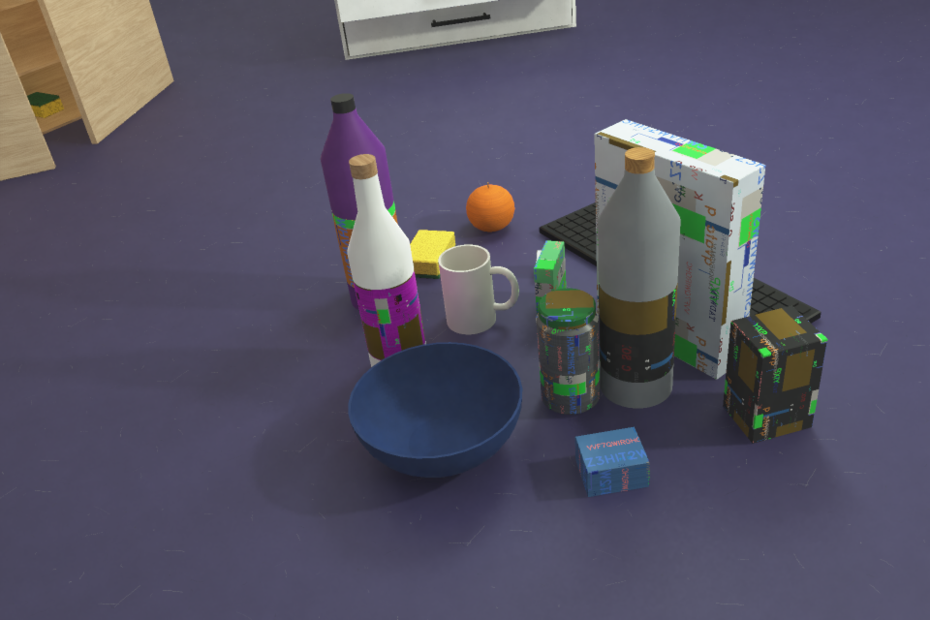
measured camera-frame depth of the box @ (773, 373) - 897 mm
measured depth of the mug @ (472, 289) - 1131 mm
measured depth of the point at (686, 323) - 1043 mm
